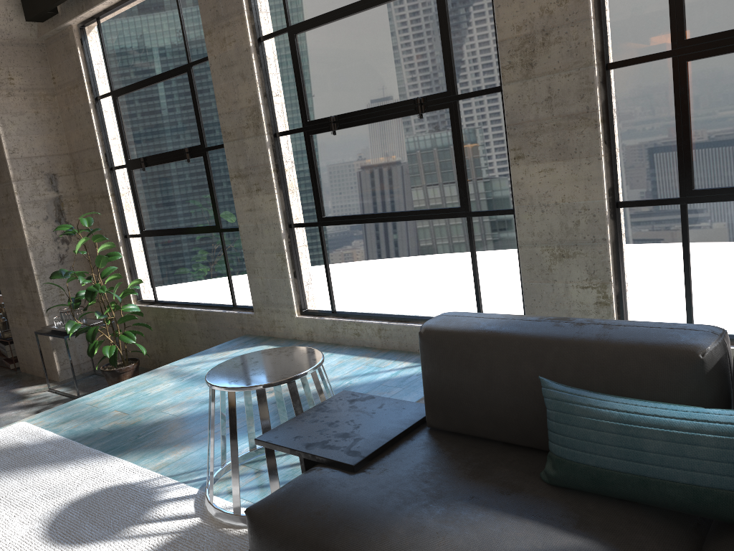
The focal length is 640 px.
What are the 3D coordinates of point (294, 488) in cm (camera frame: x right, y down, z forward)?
(-19, 55, 164)

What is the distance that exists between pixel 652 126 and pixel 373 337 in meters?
2.05

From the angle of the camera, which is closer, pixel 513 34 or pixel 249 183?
pixel 513 34

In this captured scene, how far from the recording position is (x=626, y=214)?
9.70 feet

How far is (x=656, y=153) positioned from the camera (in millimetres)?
2814

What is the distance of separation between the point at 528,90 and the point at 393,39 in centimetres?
91

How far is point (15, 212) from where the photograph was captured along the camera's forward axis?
5806 millimetres

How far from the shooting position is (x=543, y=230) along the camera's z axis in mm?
3162

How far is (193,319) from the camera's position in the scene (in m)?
5.37

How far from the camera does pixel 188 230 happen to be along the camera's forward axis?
5.23 meters

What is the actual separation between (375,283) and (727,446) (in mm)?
2915

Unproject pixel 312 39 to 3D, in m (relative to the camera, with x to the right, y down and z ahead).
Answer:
(-0.33, -1.45, 3.93)

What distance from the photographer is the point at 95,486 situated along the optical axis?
2677 mm

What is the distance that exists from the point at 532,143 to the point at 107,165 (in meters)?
4.17

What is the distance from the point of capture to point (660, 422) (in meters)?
1.31

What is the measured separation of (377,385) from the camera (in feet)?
11.1

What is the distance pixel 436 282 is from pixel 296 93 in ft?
5.05

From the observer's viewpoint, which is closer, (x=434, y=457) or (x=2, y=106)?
(x=434, y=457)

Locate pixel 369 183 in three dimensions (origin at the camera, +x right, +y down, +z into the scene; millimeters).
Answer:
(15, -565, 3898)

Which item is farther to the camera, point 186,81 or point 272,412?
point 186,81

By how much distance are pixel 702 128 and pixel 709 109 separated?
78mm

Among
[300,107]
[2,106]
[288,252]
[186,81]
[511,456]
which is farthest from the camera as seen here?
[2,106]

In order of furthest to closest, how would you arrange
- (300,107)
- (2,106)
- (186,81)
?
(2,106) > (186,81) > (300,107)
